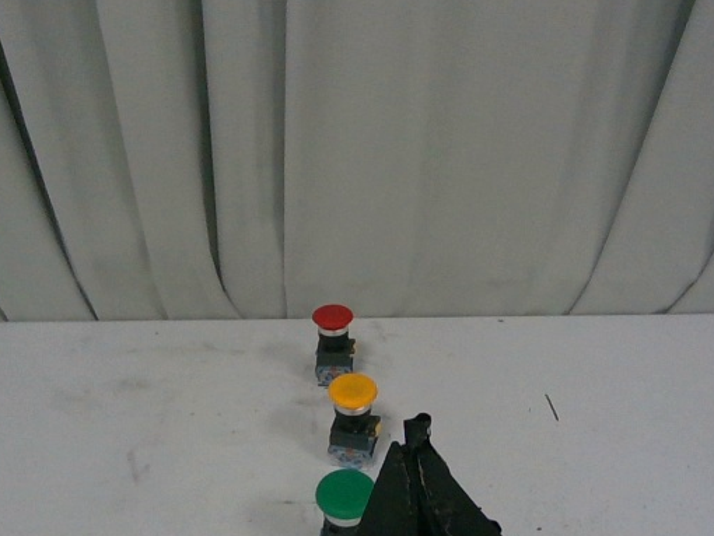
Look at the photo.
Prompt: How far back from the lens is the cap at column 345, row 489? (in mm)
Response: around 339 millimetres

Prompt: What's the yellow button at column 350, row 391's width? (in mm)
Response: around 37 millimetres

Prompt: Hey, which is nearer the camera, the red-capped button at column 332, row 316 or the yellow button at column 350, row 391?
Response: the yellow button

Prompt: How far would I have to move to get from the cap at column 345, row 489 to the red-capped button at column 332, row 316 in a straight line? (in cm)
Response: around 21.2 centimetres

